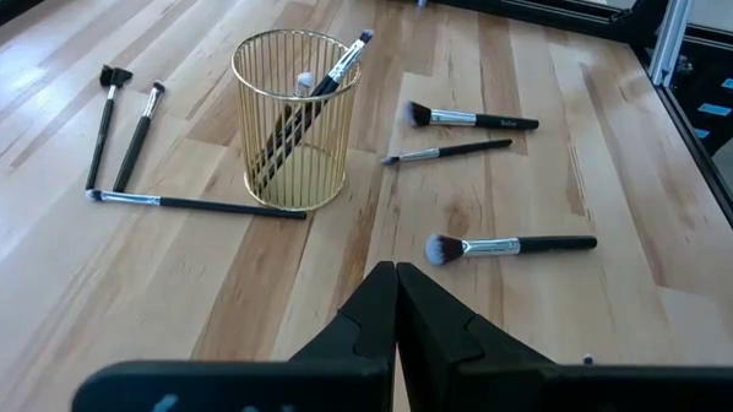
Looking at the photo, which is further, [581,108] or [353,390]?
[581,108]

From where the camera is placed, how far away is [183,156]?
31.4cm

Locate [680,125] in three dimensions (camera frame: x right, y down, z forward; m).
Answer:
(0.355, -0.091, 0.447)

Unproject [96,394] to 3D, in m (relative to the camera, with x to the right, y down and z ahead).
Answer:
(-0.024, 0.017, 0.034)

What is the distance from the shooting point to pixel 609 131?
42.1 cm

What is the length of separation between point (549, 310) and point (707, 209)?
0.721 ft

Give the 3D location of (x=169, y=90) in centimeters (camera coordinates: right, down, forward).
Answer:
(-18.1, -10.6, 36.4)

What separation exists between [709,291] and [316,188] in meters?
0.307

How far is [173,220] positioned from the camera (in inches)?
10.83

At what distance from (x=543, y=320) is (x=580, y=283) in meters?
0.048

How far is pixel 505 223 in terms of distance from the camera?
1.036 ft

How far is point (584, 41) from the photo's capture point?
1.820 feet

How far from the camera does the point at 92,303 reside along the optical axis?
230 millimetres

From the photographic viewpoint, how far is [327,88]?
25.4cm

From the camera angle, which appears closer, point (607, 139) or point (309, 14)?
point (607, 139)

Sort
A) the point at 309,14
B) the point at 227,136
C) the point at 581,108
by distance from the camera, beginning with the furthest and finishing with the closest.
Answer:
the point at 309,14
the point at 581,108
the point at 227,136

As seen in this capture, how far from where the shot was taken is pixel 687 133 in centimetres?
43.9

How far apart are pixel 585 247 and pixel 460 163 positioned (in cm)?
12.1

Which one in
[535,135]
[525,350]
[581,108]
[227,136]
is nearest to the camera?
[525,350]

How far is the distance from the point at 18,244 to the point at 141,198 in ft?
0.246

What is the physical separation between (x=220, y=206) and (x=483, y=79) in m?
0.325

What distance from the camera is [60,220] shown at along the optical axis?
262mm

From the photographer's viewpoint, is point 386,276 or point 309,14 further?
point 309,14
